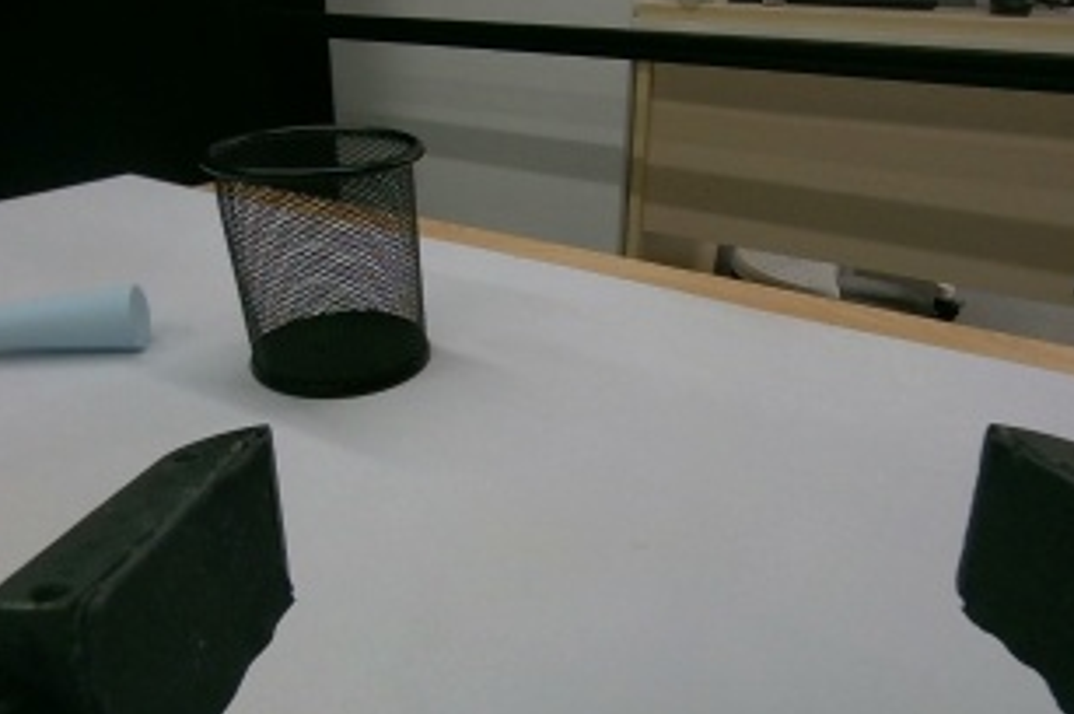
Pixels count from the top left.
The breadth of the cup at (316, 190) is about 7.5 cm.
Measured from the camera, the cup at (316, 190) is 28.6 cm away.
